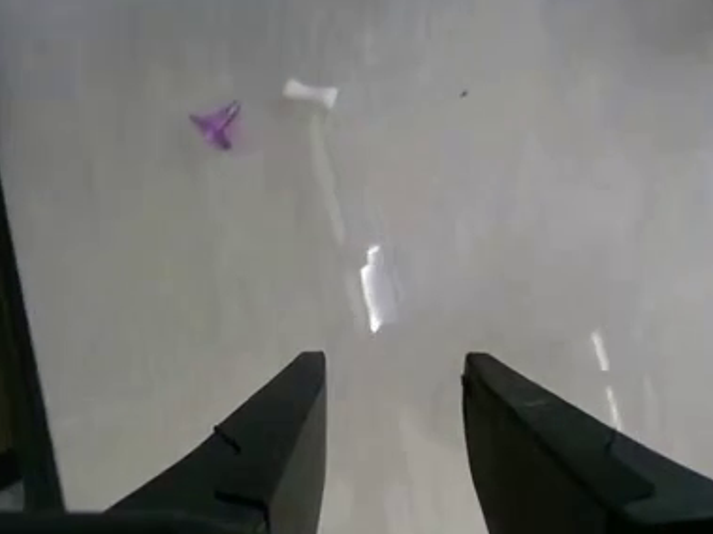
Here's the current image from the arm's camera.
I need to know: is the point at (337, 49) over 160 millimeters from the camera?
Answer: Yes
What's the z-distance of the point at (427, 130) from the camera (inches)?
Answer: 10.6 inches
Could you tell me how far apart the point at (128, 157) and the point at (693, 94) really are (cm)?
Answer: 25.0 centimeters
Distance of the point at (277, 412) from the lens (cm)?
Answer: 8.0 centimeters
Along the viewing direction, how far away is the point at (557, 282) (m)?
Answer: 0.257 meters
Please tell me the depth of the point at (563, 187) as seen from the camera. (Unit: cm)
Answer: 26.0 centimeters
